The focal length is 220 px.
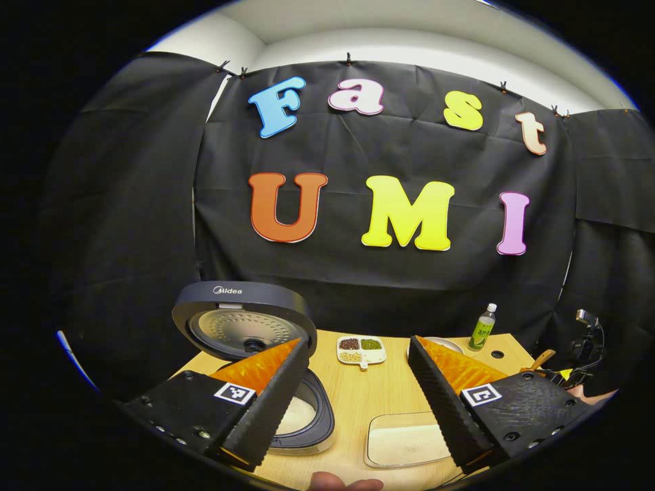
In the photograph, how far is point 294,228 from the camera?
2.663ft

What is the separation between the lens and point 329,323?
0.81 m

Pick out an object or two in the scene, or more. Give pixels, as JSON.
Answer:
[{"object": "clear tray", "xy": [402, 443]}, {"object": "rice cooker", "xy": [321, 414]}]

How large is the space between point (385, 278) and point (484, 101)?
3.267 ft

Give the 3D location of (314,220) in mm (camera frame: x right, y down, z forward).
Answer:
(-50, -103, 797)

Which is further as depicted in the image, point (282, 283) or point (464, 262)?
point (282, 283)

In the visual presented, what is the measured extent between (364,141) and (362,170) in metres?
0.13

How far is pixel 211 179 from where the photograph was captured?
2.605 feet

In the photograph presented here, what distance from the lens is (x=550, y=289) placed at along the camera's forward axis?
0.52 m

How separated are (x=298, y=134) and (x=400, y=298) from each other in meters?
0.83

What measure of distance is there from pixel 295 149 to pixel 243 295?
2.391 ft

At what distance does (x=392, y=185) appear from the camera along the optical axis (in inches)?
28.74

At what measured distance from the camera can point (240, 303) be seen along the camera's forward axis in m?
0.23

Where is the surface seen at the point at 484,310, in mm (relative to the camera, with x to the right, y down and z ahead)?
(606, 300, 661)

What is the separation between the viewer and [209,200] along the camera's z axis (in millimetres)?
810

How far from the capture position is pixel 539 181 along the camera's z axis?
0.53 metres

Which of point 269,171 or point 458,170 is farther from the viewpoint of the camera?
point 269,171
